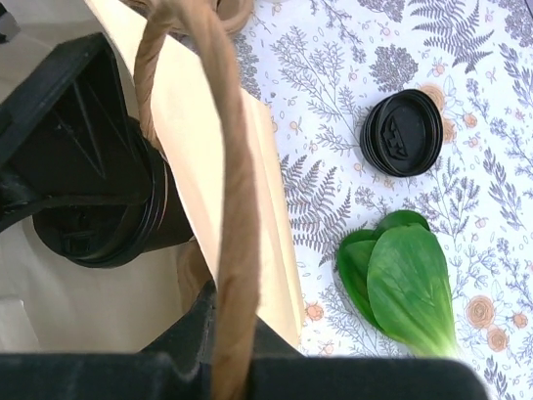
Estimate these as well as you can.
1. How wide do my fingers need to spread to hold the black lid?
0.098 metres.
